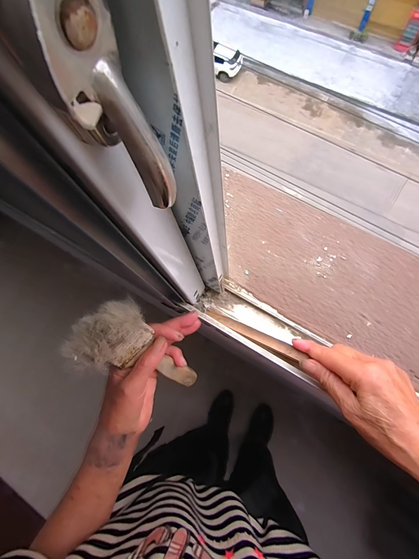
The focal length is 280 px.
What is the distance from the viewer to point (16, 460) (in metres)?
1.45

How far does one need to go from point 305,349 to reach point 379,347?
0.10 metres

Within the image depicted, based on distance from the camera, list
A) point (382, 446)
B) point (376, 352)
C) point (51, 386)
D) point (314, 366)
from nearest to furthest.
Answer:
point (382, 446)
point (314, 366)
point (376, 352)
point (51, 386)

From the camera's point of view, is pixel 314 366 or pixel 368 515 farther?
pixel 368 515

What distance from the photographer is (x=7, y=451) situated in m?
1.44

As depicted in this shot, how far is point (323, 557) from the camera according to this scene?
3.807ft

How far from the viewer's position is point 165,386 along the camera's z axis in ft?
3.71

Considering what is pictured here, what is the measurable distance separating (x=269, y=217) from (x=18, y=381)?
5.867 feet

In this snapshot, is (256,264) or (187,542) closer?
(187,542)

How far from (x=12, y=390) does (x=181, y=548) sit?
1731 millimetres

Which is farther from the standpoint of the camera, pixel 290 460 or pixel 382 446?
pixel 290 460

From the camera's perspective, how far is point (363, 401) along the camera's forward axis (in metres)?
0.23

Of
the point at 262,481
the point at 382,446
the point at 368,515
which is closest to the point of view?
the point at 382,446

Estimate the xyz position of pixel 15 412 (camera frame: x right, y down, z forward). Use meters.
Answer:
(-1.038, 0.709, 1.500)

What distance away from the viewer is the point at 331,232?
1.180 feet

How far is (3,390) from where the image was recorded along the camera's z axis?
1.54 m

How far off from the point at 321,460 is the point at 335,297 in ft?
4.32

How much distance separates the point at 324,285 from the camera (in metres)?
0.34

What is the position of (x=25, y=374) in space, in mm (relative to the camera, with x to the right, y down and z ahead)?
(-1038, 538, 1589)

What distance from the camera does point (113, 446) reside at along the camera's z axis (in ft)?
0.90

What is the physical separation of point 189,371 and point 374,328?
0.23 metres

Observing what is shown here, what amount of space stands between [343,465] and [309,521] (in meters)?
0.29

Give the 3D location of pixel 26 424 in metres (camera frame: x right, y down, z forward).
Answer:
(-0.974, 0.773, 1.497)
